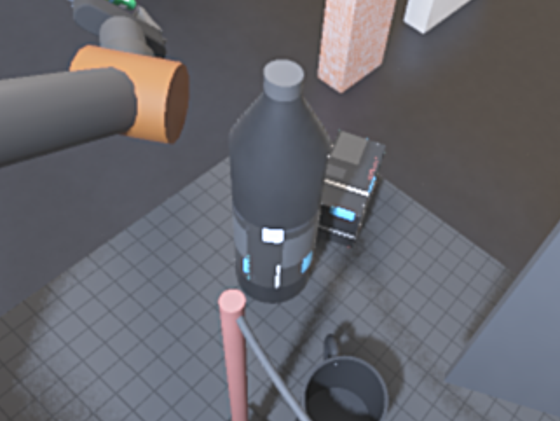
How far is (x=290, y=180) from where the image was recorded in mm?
487

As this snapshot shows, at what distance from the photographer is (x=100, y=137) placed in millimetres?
461

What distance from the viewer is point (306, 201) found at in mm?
523

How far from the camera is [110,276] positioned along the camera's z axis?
2.271 feet

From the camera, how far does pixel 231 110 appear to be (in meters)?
2.033

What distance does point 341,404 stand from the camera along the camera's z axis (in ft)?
1.989

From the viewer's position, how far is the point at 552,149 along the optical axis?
1.996 m

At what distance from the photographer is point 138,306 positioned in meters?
0.672
